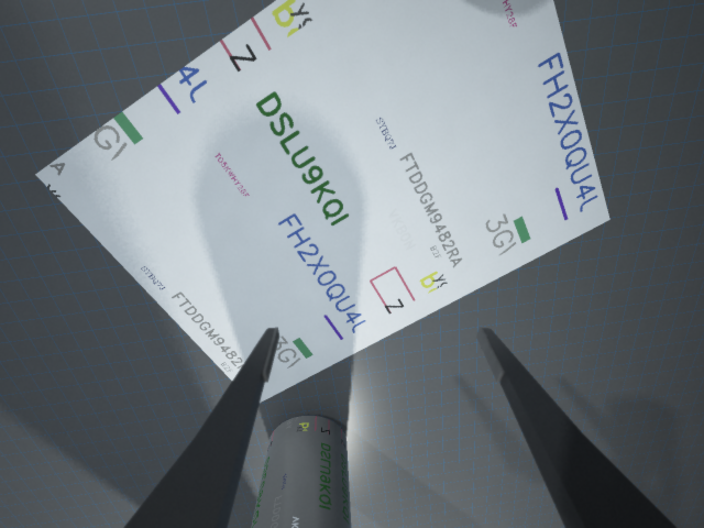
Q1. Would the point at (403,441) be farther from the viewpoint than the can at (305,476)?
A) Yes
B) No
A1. A

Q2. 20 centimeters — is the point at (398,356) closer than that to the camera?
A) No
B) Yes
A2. A

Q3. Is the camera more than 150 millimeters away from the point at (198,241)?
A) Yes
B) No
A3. A

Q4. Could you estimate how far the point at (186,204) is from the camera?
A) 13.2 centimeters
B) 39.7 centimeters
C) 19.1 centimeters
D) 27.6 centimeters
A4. C

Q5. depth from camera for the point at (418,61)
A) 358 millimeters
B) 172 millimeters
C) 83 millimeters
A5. B

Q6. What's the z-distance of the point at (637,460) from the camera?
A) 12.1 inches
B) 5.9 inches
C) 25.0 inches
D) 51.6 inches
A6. A

